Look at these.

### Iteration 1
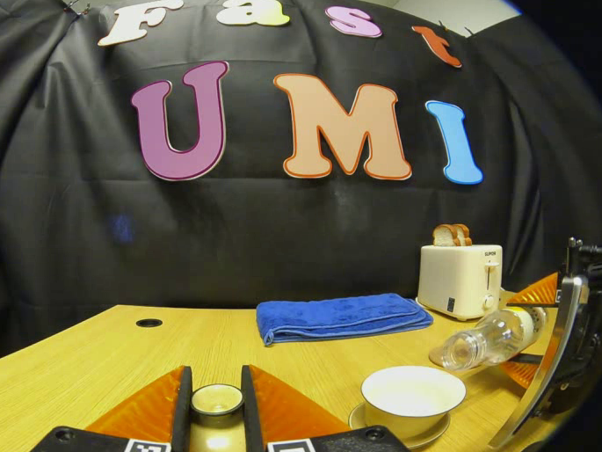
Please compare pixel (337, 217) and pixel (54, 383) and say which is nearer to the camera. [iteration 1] pixel (54, 383)
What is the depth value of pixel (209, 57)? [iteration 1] 0.616 m

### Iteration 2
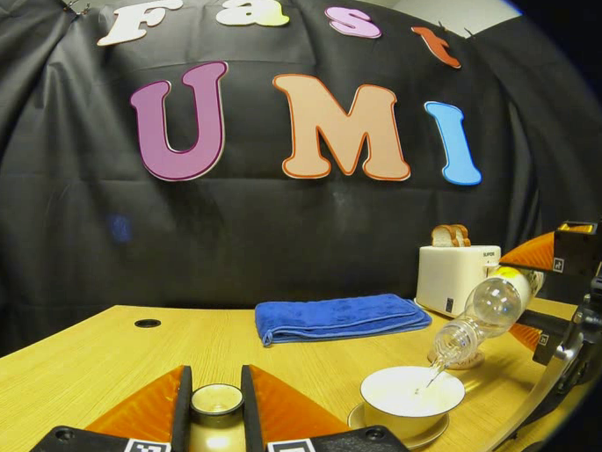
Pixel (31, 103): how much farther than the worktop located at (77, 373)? 0.180 m
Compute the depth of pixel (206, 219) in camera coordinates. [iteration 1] 0.614 m
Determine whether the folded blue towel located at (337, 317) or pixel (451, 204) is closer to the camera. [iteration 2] the folded blue towel located at (337, 317)
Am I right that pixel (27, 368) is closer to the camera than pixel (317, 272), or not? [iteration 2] yes
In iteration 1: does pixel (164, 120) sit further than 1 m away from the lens no
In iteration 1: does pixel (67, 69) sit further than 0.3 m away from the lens yes
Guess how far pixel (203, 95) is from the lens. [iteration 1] 0.527 m
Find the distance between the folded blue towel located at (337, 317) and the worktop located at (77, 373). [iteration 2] 0.454 m
